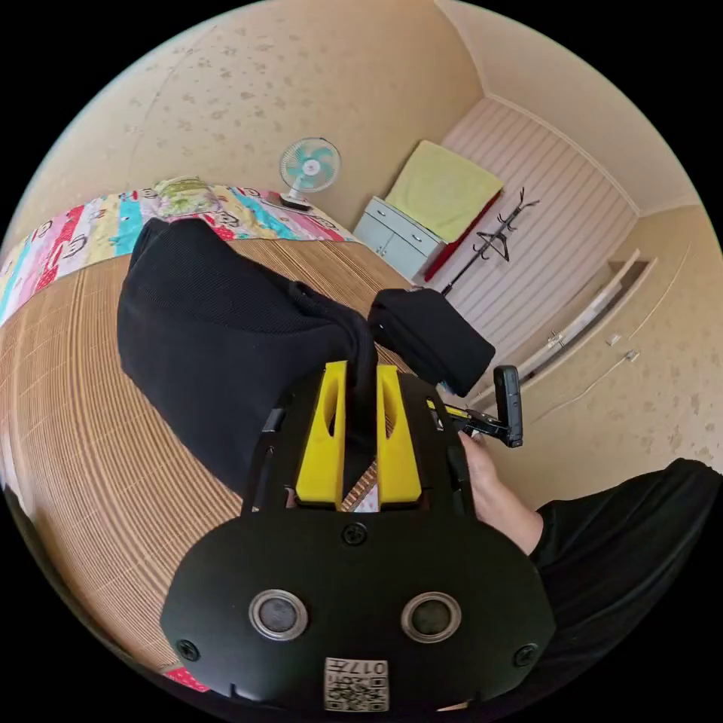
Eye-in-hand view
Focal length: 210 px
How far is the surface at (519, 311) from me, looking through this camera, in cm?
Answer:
234.4
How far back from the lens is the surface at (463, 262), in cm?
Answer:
237.5
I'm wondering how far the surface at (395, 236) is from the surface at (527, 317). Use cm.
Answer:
201.6
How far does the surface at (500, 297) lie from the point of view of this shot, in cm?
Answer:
239.8
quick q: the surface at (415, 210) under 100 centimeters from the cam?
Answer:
no
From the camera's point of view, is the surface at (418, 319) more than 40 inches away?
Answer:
no
